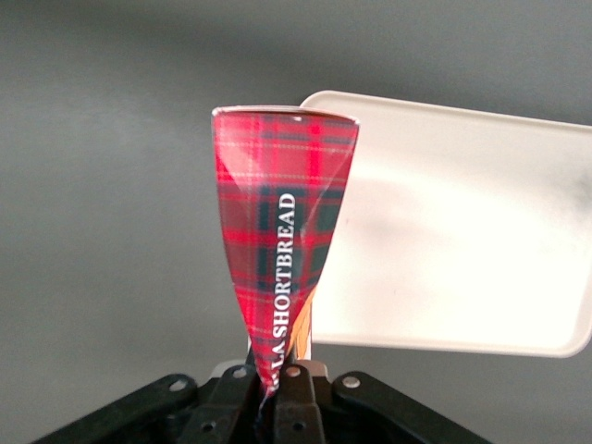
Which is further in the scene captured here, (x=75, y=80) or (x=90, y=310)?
(x=90, y=310)

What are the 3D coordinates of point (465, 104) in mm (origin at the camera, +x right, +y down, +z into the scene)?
(174, -127, 372)

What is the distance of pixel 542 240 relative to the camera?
1.322ft

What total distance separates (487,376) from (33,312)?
0.52 m

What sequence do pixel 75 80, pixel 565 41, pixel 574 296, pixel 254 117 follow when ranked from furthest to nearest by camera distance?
pixel 574 296 > pixel 565 41 > pixel 75 80 > pixel 254 117

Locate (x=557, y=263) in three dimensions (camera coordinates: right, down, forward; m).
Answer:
(0.298, 0.042, 0.410)

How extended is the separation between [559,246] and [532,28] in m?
0.24

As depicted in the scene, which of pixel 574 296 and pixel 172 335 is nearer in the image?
pixel 172 335

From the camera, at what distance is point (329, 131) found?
97 mm

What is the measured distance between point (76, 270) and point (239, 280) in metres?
0.34

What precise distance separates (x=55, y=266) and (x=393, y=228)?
1.169 feet

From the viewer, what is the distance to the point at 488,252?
400 mm

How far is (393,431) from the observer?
0.293 feet

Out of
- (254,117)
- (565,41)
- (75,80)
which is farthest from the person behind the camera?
(565,41)

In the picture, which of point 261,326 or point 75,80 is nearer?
point 261,326

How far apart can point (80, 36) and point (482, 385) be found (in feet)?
1.88

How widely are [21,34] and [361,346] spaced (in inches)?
18.06

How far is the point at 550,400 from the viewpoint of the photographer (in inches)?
17.29

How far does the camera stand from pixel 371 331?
15.90 inches

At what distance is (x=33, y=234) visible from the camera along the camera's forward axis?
1.184ft

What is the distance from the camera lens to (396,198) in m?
0.38

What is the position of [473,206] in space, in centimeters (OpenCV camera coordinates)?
(19.0, -2.2, 38.9)

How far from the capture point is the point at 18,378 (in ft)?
1.27
